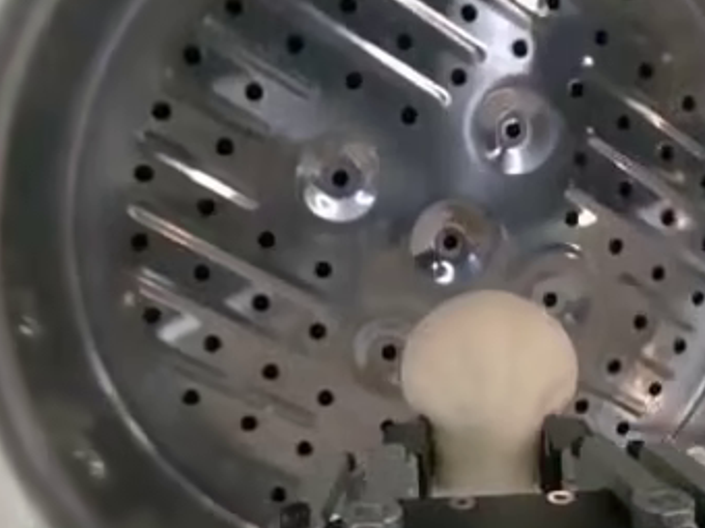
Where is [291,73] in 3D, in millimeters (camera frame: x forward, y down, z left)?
(259, -70, 21)

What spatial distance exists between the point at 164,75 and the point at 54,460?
0.435ft

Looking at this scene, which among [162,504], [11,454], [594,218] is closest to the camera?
[11,454]

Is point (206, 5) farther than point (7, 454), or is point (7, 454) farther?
point (206, 5)

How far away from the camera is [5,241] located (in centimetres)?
20.3

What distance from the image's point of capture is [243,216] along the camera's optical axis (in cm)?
26.2

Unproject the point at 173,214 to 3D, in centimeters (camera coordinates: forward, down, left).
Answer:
(25.9, -1.8, 6.3)

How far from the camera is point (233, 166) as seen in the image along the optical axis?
10.23 inches

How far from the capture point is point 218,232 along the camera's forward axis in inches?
10.30

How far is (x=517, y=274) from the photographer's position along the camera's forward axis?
0.889 feet

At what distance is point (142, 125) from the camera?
254 millimetres

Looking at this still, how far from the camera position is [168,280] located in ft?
0.859

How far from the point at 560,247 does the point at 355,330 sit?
9.0 cm

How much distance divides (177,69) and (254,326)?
0.097 m

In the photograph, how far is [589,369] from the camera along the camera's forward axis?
27.9 cm

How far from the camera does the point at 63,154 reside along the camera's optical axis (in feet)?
0.759

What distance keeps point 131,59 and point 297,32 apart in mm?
57

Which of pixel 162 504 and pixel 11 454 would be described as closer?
pixel 11 454

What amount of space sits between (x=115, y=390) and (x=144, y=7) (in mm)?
130

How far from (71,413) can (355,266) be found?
4.21 inches

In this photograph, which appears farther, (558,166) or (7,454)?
(558,166)

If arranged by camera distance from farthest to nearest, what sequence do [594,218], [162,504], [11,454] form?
[594,218], [162,504], [11,454]

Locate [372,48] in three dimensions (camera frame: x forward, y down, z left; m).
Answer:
(0.260, -0.080, -0.008)
